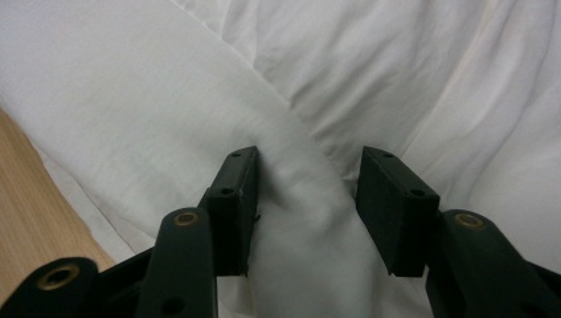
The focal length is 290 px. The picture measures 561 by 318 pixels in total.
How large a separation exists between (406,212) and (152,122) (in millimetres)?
116

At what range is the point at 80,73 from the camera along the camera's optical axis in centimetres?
15.1

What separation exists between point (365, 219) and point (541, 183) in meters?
0.067

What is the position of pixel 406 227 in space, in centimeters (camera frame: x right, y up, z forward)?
(3.2, -1.7, 7.1)

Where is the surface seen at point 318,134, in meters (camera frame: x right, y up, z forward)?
(0.016, 0.010, 0.119)

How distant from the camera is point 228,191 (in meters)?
0.076

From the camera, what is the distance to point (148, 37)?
154mm

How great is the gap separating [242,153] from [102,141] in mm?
76

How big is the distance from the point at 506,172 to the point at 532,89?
0.034m

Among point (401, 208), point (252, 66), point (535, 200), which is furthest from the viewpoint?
point (252, 66)

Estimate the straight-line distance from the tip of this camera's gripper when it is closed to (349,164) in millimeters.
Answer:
23

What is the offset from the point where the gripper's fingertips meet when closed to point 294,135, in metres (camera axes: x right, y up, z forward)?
(-0.003, 0.016, 0.007)

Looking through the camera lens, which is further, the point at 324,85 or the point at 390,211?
the point at 324,85

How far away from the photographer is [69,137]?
0.136 meters

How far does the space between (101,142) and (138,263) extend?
0.090 meters

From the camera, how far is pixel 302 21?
13.4 cm

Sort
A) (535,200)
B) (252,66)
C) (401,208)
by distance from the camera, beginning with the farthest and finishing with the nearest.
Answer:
(252,66) → (535,200) → (401,208)

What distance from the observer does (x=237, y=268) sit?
0.253 ft

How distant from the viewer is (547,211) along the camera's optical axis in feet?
0.330

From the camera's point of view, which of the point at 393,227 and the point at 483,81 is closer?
the point at 393,227

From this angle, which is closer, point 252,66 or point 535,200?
point 535,200

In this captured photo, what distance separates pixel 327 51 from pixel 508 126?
0.252ft

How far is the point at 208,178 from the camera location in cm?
12.3

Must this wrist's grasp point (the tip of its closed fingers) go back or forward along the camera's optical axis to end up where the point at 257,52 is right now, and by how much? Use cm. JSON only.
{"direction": "forward", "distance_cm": 3.2}

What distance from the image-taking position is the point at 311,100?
124mm

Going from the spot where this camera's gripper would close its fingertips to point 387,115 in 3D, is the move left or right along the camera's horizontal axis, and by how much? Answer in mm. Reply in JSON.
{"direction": "right", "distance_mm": 35}

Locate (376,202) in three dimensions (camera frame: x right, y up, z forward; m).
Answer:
(0.030, -0.013, 0.088)
